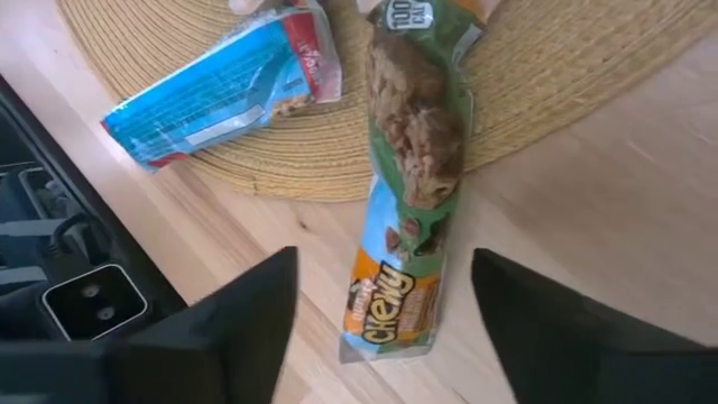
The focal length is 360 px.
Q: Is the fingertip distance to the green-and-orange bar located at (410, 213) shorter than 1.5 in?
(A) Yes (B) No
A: A
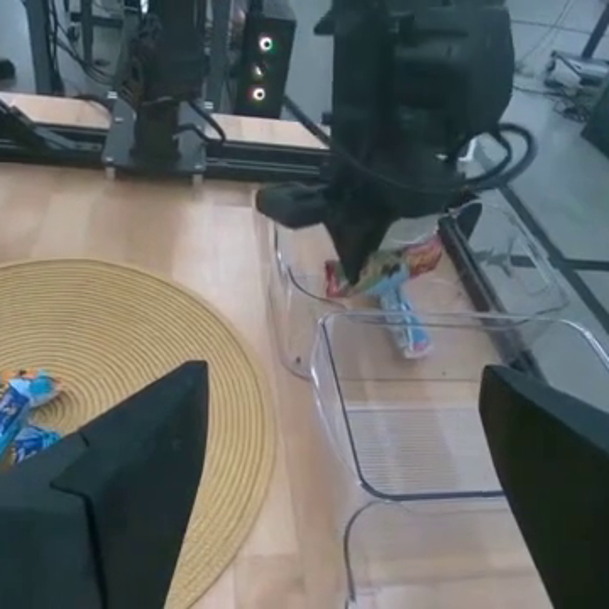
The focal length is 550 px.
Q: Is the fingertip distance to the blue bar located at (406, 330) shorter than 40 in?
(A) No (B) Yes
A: B
